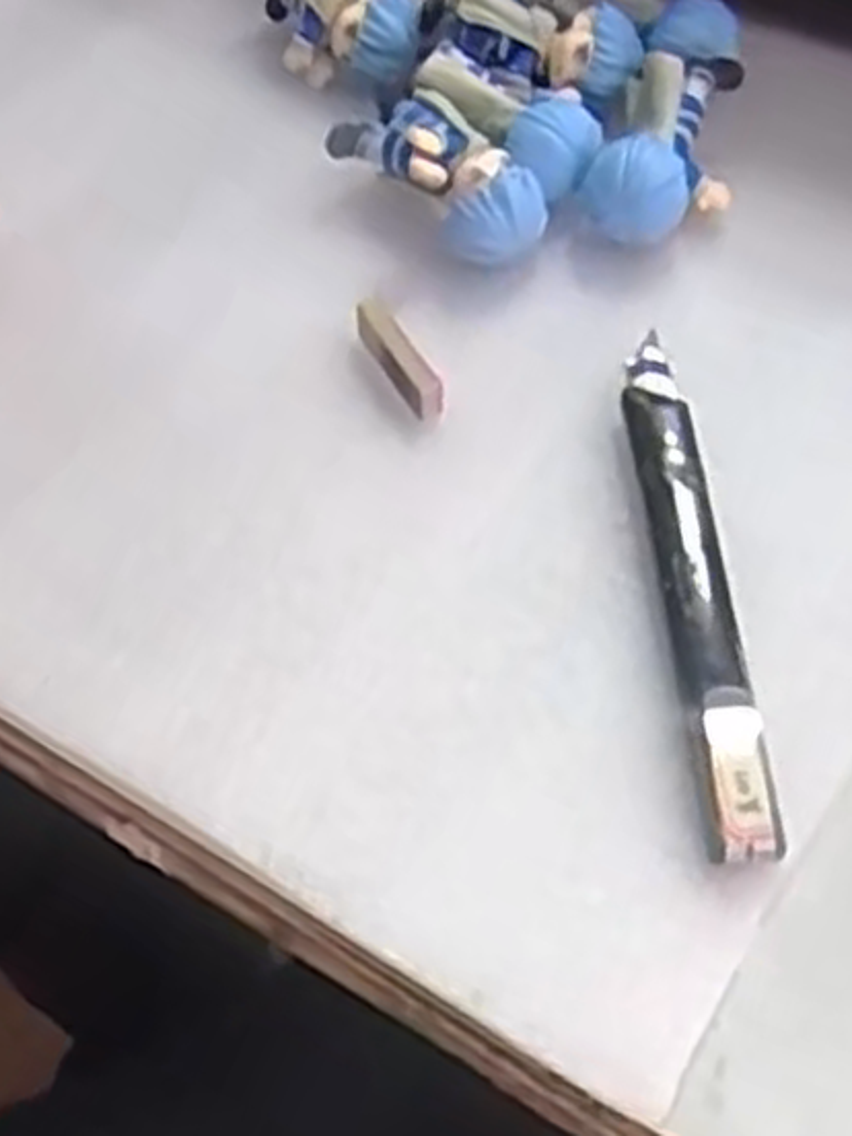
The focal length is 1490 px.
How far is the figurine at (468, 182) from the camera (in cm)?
39.6
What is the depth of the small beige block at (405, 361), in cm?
37.1
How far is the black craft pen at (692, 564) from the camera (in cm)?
32.6
